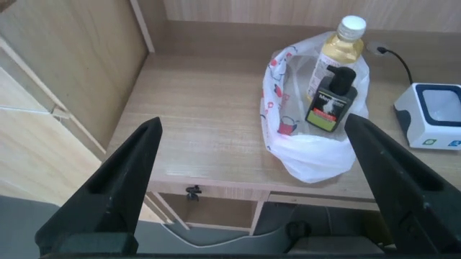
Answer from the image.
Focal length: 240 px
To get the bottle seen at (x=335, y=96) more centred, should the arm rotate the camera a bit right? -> yes
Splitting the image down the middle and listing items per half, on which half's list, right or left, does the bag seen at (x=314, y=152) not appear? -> left
